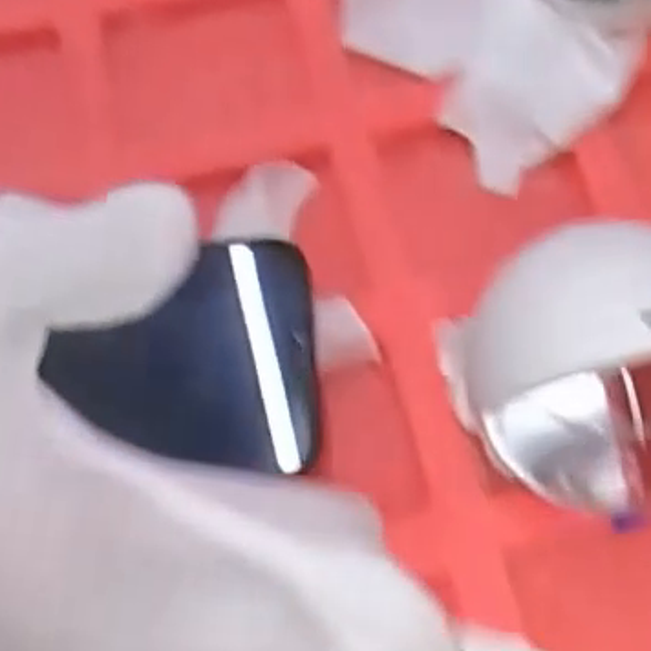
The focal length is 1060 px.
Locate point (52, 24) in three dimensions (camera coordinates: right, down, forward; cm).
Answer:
(-9.6, -10.6, 37.3)

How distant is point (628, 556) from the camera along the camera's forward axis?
30.0 cm

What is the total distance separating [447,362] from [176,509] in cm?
15.1

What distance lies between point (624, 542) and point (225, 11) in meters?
0.220

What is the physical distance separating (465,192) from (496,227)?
0.016 meters

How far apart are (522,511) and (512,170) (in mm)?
112

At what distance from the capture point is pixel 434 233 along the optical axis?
34.1 cm

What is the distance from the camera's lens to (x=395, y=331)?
326mm

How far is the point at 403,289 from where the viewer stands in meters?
0.331

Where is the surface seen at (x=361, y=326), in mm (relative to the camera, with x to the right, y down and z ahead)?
(11, 0, 325)

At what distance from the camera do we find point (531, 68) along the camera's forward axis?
0.344 meters

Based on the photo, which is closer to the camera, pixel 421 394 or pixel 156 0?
pixel 421 394

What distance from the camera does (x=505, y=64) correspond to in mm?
347

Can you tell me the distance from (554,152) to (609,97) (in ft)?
0.083

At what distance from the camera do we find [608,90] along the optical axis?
33.7 centimetres

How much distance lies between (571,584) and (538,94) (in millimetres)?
154

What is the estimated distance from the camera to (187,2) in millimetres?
372

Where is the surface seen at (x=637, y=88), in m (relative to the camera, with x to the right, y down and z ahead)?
(0.107, -0.081, 0.354)

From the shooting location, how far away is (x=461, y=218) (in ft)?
1.121
